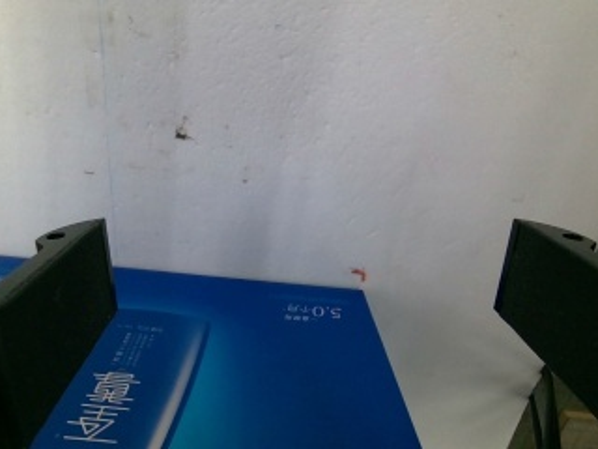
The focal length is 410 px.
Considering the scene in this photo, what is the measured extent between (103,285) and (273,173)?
14.7 centimetres

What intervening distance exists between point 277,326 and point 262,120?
11.0 cm

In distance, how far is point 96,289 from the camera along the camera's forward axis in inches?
3.47

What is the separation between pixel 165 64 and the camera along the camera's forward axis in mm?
202

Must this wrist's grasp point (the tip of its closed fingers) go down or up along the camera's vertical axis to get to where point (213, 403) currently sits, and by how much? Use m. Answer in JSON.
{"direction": "down", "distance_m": 0.065}

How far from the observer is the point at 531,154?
0.24m

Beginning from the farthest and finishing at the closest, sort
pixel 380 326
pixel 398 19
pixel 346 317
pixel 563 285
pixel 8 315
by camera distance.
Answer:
pixel 380 326, pixel 346 317, pixel 398 19, pixel 563 285, pixel 8 315

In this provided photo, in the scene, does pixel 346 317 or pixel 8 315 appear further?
pixel 346 317

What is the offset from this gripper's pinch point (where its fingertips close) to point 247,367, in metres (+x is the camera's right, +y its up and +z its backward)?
(-0.025, -0.058, -0.070)

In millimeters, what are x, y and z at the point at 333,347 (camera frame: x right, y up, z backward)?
(17, -62, -206)

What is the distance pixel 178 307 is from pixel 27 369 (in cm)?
15.5

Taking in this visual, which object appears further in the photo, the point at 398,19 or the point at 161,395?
the point at 398,19

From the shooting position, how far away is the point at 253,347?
197 mm

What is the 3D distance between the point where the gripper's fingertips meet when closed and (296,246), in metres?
0.14

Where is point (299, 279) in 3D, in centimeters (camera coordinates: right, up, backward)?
(0.0, -3.5, -25.8)

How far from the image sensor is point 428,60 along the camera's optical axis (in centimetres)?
21.3

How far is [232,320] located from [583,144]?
0.22 meters

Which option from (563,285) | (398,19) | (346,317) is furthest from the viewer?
(346,317)

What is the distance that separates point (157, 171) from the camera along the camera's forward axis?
0.22 meters

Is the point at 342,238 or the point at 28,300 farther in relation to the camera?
the point at 342,238

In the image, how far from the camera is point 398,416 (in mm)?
172

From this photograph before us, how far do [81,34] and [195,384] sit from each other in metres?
0.18

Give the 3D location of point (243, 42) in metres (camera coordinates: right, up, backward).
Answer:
(-0.028, 0.091, -0.201)

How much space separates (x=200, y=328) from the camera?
0.20 meters

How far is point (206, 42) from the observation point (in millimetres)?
200

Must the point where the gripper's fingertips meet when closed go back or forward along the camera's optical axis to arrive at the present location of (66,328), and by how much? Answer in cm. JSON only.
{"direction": "back", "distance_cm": 3.8}

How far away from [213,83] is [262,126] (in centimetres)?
3.3
